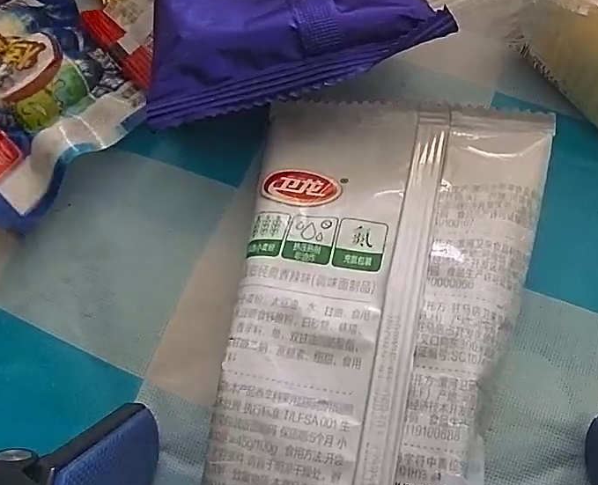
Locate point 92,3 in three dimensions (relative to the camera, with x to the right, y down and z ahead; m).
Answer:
(-0.074, -0.083, 0.212)

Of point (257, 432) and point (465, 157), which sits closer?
point (257, 432)

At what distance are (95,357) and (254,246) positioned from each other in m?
0.052

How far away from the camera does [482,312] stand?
5.39 inches

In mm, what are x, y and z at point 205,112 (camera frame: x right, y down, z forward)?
(-23, -31, 155)

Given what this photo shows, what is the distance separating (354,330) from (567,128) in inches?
3.51

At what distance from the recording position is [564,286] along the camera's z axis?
0.506ft

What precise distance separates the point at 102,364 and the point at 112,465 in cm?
5.1

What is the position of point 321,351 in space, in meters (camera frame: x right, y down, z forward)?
(0.004, 0.022, 0.135)

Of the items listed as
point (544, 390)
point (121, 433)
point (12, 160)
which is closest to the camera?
point (121, 433)

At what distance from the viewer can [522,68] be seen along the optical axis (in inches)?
7.19

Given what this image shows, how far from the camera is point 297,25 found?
0.157m

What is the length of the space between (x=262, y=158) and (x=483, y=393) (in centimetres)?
8.0

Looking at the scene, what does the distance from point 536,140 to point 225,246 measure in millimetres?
82

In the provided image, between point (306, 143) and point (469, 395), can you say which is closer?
point (469, 395)

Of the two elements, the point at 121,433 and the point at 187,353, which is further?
the point at 187,353

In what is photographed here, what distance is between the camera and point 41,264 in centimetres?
17.3

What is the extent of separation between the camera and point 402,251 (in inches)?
5.65

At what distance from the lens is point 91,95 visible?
182 millimetres

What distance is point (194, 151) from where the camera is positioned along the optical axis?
0.181 meters

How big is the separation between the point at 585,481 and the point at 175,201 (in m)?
0.126

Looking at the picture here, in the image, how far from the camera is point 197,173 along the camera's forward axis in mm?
178

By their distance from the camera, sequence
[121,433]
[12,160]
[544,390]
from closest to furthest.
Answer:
[121,433], [544,390], [12,160]
